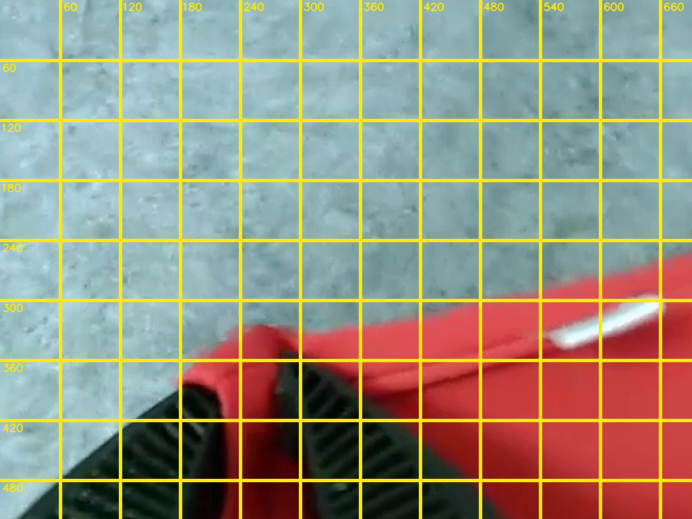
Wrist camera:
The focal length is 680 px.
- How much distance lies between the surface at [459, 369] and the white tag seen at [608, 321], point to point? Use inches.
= 0.9
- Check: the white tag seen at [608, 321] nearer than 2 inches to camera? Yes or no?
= no
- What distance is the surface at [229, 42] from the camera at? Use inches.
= 4.8
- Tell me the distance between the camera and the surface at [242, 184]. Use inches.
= 4.6
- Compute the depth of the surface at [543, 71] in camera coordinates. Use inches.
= 4.5
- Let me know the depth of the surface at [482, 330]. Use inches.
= 4.2
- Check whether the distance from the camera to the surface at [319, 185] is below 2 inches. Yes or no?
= no
